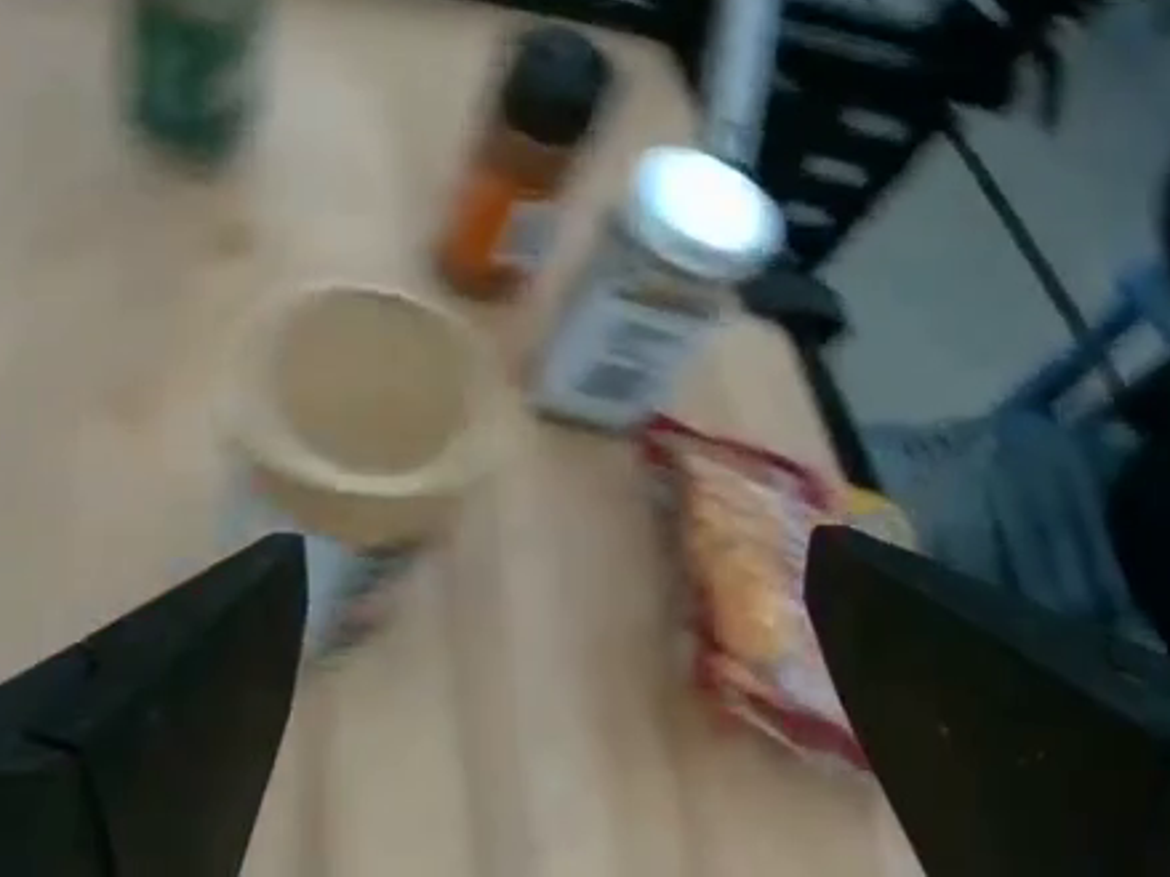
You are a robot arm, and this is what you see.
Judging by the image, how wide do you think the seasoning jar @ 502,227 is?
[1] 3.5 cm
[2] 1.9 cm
1
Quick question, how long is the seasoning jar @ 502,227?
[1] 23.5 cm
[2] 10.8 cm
2
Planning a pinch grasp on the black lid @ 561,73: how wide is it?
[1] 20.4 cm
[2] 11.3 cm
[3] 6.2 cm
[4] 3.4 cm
4
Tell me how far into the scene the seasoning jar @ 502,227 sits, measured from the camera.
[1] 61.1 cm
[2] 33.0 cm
2
